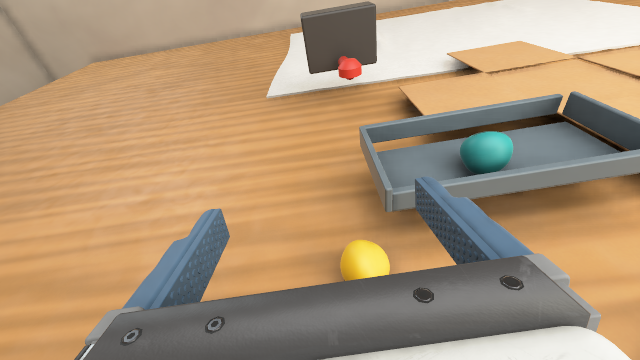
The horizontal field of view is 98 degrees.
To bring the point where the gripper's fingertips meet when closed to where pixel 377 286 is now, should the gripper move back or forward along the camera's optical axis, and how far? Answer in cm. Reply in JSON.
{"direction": "back", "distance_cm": 9.2}

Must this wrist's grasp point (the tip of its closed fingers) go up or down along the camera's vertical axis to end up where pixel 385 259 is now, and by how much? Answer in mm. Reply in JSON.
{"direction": "down", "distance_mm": 46}

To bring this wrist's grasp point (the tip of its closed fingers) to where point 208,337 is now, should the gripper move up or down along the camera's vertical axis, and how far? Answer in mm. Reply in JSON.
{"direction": "down", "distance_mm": 20}

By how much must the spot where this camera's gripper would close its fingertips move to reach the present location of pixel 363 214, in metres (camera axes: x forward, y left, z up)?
(0.134, -0.046, -0.020)

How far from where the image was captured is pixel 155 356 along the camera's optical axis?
62 mm

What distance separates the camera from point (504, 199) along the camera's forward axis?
0.28 m

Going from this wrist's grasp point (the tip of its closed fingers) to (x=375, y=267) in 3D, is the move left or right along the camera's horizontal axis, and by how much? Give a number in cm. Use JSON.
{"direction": "right", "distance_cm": 4.2}

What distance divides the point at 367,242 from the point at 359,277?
0.097 feet

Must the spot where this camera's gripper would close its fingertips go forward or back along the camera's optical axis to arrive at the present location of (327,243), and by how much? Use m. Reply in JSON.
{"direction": "forward", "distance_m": 0.110}

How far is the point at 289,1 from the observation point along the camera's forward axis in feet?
4.08

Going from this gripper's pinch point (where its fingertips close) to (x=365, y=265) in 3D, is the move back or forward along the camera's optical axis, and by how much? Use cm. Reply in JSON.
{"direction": "forward", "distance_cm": 4.3}

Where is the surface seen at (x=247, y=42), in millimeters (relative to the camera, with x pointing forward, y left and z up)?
(1181, 306, 580)

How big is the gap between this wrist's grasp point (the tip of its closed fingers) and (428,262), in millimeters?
133

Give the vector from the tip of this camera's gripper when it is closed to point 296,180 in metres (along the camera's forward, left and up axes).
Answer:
(0.198, 0.030, 0.016)

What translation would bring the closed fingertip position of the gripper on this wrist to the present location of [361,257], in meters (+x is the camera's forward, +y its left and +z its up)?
(0.046, -0.031, -0.042)

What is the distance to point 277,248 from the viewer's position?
277 mm

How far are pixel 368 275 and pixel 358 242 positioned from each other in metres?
0.03

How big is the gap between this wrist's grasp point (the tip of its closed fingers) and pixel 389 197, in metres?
0.08

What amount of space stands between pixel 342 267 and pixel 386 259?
0.04 metres

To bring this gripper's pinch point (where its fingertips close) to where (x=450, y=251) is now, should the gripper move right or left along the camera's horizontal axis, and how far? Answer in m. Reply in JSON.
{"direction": "right", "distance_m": 0.058}
